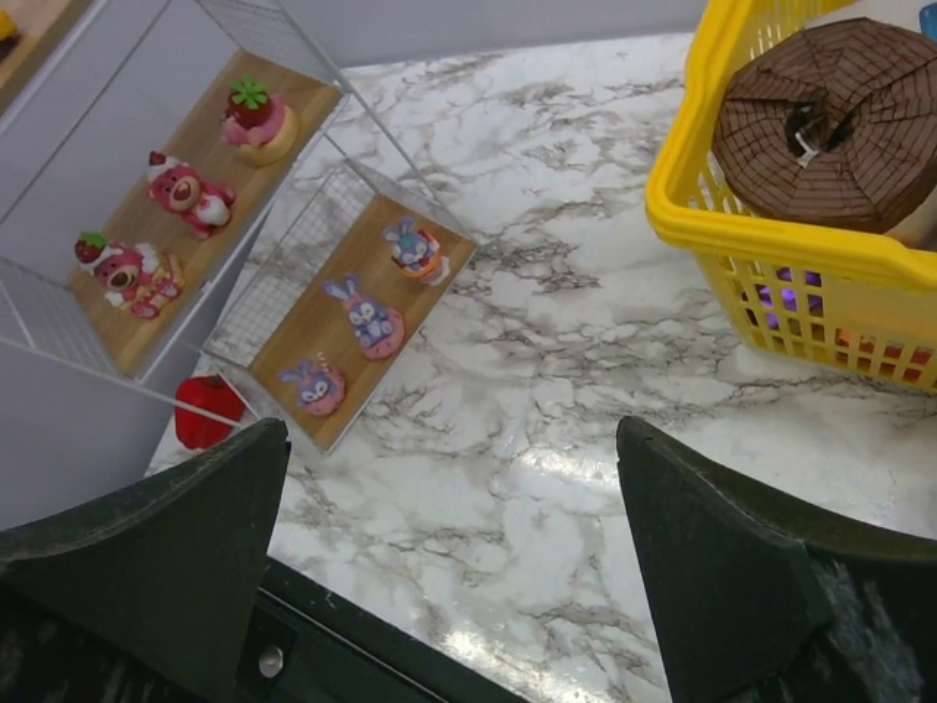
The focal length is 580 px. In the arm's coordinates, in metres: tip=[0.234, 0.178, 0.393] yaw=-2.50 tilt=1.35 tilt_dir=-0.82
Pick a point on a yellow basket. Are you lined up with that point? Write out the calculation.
Yellow basket: pixel (857, 311)
Going straight down, the gripper lands at: (671, 565)
Gap right in the image ≈ 0.146 m
Gap up in the image ≈ 0.120 m
Image right, in the arm's axes = (cos(yaw), sin(yaw)) = (cos(-2.50), sin(-2.50)) = (-0.801, -0.598)
Image up, in the arm's axes = (-sin(yaw), cos(yaw)) = (0.598, -0.801)
Move = gap right * image right + gap up * image up = 0.146 * (-0.801, -0.598) + 0.120 * (0.598, -0.801) = (-0.045, -0.183) m
Goal = tip + move = (0.234, 0.178) + (-0.045, -0.183) = (0.189, -0.005) m
Distance to move = sqrt((-0.045)^2 + (-0.183)^2) = 0.188 m
Lined up (within 0.02 m)? 0.188 >= 0.02, so no
